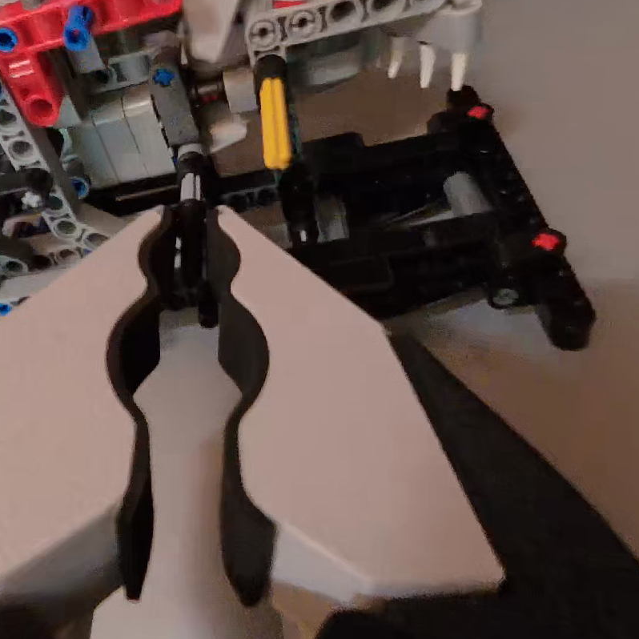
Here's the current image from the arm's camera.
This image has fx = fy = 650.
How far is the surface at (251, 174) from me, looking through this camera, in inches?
6.3 in
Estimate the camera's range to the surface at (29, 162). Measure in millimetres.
130 mm
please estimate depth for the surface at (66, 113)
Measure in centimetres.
12.9 cm
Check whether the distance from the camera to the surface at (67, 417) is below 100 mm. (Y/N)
Y
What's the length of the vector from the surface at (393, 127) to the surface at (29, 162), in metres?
0.114 m
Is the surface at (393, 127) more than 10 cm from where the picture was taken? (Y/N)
Y
